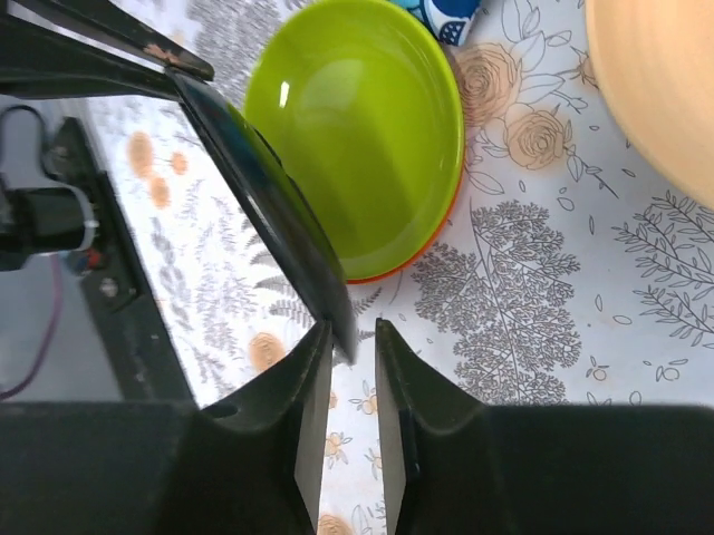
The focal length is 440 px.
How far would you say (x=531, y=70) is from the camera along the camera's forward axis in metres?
0.205

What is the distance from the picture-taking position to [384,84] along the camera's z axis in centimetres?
23.9

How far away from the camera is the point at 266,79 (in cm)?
26.7

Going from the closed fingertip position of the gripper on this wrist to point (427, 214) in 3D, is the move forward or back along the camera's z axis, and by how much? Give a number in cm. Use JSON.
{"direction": "forward", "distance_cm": 7.9}

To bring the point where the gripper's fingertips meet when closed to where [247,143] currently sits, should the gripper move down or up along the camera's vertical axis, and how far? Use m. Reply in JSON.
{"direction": "up", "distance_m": 0.061}

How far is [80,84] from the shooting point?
6.54 inches

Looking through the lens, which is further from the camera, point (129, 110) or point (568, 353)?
point (129, 110)

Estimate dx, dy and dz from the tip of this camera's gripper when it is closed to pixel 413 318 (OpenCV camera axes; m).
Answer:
(0.035, 0.008, 0.113)

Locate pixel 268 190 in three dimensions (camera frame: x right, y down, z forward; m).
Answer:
(-0.028, -0.026, 0.138)

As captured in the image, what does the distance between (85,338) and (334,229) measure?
396 millimetres

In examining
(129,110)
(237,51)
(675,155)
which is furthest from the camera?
(129,110)

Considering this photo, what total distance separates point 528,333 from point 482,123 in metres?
0.110

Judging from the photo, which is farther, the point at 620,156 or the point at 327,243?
the point at 620,156

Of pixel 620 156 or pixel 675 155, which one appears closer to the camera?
pixel 675 155

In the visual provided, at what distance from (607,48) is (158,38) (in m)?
0.169

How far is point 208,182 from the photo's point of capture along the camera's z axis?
0.342m

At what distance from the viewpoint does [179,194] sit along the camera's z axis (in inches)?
14.33

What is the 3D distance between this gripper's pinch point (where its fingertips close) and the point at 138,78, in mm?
118

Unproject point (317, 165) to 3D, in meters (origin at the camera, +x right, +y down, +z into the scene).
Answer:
(-0.025, -0.066, 0.273)

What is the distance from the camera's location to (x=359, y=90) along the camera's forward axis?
249 mm

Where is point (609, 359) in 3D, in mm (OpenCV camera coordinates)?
(120, 42, 207)

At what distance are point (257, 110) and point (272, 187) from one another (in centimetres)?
15.7

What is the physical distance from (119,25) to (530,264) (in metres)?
0.200

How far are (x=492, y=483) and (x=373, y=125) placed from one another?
9.42 inches

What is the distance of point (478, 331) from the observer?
24.1cm

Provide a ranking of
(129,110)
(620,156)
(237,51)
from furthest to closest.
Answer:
1. (129,110)
2. (237,51)
3. (620,156)

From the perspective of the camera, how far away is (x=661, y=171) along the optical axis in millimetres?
162
